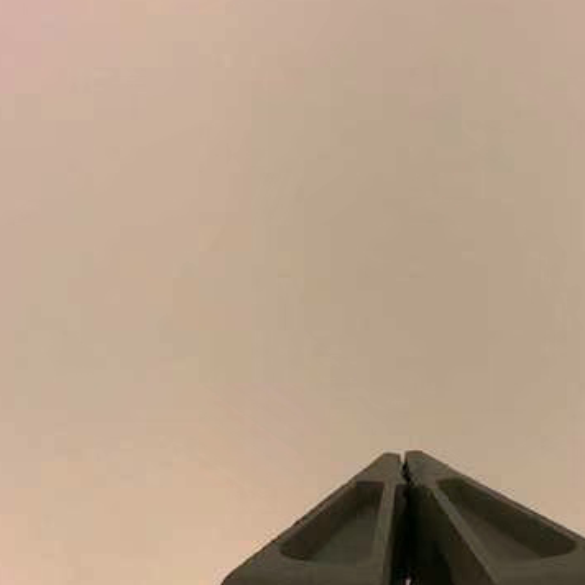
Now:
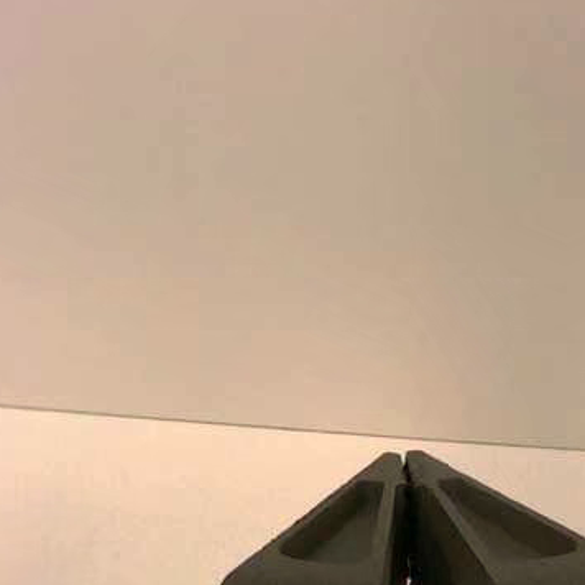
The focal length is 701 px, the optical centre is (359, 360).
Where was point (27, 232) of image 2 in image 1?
out of view
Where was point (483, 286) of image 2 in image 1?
[361, 453]
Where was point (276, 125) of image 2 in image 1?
[162, 311]
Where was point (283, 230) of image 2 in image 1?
[169, 407]
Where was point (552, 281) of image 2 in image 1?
[424, 446]
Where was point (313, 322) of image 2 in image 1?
[199, 495]
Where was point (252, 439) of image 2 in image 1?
out of view
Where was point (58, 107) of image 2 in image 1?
out of view
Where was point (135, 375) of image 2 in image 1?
[14, 559]
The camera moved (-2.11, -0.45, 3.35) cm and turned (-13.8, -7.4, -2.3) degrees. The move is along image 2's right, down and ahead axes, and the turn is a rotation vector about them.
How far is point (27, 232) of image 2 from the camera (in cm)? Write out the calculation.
Match in image 1: out of view, so can't triangulate
Estimated depth ≈ 63.8 cm
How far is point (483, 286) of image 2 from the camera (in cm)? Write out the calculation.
Match in image 1: (361, 453)
Lens distortion: small
Without the rotation = (361, 453) rotated by (13.8, 7.4, 2.3) degrees = (452, 285)
Parallax in x = 452 − 483 = -31 px
Pixels from centre = 452 − 359 = 93 px
Depth = (focal length × move right − pixels from centre × move ahead) ÷ parallax = (701 × (-2.11) − 93 × 3.35) ÷ (-31) = (-1479.11 − 311.55) ÷ (-31) = -1790.66 ÷ (-31) = 57.8 cm
